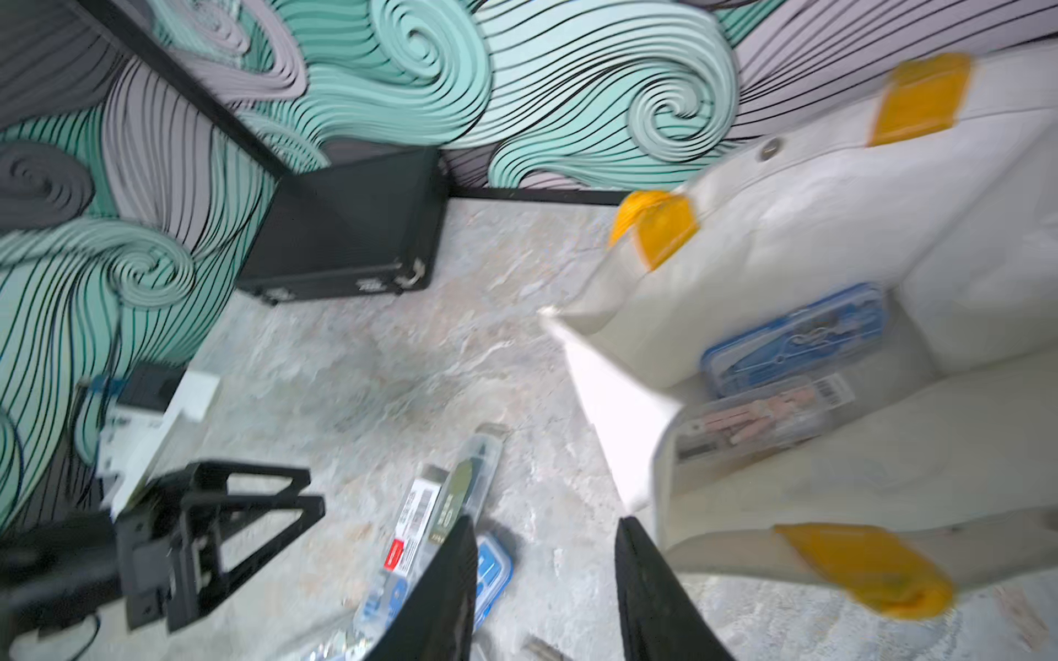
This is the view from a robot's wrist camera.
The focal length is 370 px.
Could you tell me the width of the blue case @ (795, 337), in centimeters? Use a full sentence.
A gripper closing on the blue case @ (795, 337) needs an opening of about 5.4cm.
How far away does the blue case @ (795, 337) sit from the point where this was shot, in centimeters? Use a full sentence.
The distance between the camera and the blue case @ (795, 337) comes out to 31.0cm.
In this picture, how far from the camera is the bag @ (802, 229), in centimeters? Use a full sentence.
Relative to the camera, the bag @ (802, 229) sits at a depth of 24.2cm.
